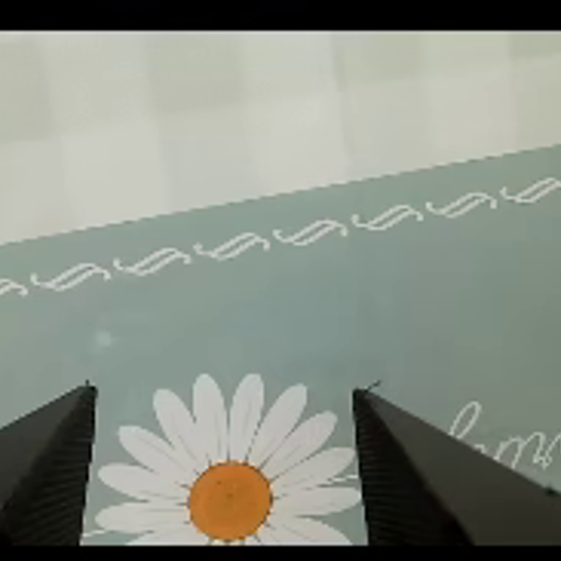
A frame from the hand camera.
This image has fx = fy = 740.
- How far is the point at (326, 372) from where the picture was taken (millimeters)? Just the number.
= 331
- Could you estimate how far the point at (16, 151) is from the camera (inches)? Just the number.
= 11.6
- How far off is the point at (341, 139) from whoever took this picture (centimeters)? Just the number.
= 32.1
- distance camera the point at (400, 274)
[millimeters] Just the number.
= 333
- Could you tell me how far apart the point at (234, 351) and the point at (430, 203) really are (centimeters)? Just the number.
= 10.9
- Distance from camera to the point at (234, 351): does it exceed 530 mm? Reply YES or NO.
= NO
